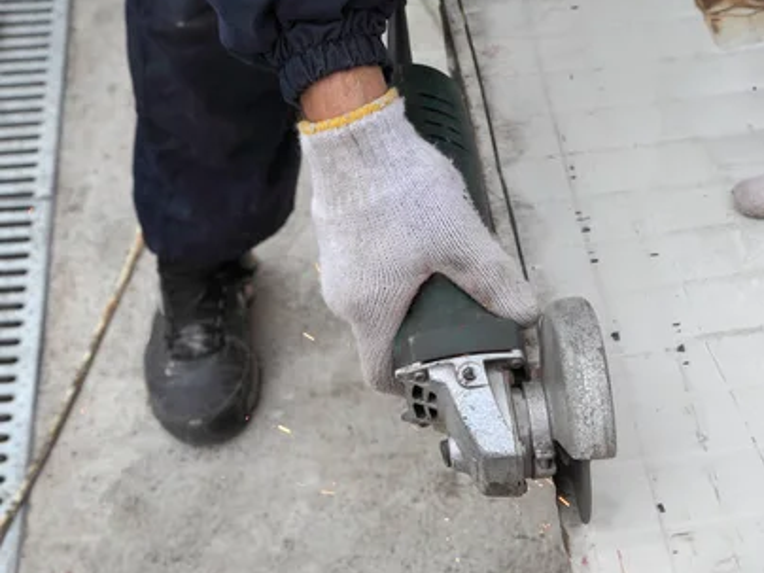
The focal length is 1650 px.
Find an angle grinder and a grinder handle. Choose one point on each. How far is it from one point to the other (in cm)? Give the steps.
Angle grinder: at (488, 350), depth ≈ 84.0 cm
Grinder handle: at (439, 295), depth ≈ 89.1 cm
Offset in the image plane ≈ 4.0 cm
Depth offset = 89.1 - 84.0 = 5.1 cm
Total distance = sqrt(offset in the image plane^2 + depth offset^2) = sqrt(4.0^2 + 5.1^2) = 6.5 cm
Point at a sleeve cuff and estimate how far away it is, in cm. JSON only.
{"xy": [329, 52], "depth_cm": 83.1}
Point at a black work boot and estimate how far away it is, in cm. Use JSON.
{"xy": [203, 352], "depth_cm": 126.0}
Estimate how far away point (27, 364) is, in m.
1.304
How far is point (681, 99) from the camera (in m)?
1.187
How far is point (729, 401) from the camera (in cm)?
100.4
